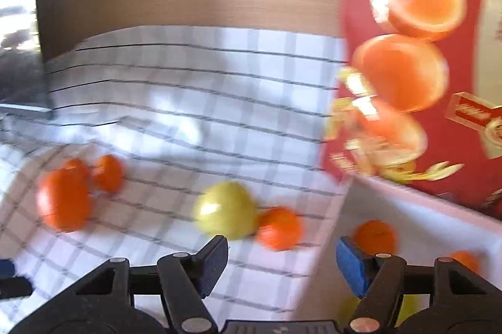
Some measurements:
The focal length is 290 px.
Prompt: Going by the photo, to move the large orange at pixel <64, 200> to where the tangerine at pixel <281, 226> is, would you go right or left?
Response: right

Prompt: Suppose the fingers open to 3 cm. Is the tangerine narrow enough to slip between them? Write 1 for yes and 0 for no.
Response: 0

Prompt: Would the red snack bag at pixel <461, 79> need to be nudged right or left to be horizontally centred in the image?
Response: left

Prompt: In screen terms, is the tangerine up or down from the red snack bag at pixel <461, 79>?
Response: down

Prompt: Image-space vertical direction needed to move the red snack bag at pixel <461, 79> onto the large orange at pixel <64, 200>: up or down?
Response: down

